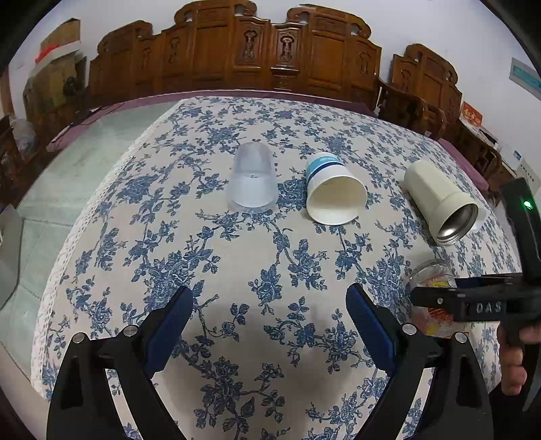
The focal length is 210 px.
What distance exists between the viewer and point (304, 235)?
0.773 feet

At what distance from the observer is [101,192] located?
25.4 centimetres

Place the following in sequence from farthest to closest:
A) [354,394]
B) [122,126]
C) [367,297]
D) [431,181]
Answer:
[122,126], [431,181], [354,394], [367,297]

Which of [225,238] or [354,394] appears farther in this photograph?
[225,238]

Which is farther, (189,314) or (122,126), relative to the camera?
(122,126)

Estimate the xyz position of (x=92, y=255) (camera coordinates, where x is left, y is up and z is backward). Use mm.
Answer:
(221, -31, -188)

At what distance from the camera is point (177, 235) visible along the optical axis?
220mm

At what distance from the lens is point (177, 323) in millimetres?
90

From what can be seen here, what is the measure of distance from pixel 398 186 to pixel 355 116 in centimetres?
35.5

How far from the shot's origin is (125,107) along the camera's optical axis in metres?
0.870

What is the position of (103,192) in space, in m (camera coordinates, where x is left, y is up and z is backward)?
(0.272, 0.062, -0.255)

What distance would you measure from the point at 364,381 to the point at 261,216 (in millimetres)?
213

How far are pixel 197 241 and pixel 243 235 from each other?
52 millimetres

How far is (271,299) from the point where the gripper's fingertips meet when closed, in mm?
63

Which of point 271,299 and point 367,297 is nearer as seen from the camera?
point 367,297

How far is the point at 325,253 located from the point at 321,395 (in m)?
0.148

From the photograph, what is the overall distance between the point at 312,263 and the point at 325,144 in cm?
28.3

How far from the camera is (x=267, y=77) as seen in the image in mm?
992

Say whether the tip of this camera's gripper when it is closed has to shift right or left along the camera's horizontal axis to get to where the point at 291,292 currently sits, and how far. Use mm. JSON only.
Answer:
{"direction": "right", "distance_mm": 20}

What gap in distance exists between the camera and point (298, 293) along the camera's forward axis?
0.192m

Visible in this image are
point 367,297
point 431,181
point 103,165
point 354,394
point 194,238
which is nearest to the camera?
point 367,297

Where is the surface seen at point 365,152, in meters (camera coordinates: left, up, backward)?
(-0.204, 0.165, -0.390)

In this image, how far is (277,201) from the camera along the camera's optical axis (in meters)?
0.267

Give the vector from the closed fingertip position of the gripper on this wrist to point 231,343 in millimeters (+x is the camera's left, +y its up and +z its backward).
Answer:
(33, -61, -26)

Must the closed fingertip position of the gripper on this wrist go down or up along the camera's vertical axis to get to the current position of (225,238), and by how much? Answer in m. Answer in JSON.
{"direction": "up", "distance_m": 0.025}

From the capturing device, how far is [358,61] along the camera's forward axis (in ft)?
2.888

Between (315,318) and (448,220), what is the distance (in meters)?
0.279
